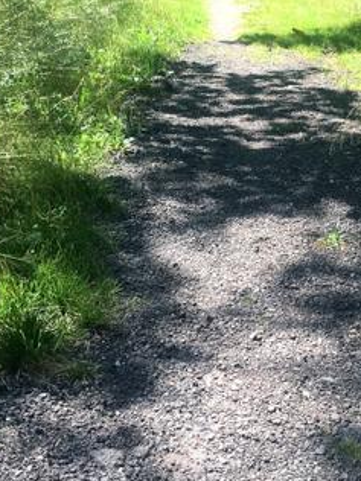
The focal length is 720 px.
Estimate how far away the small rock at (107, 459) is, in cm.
254.5
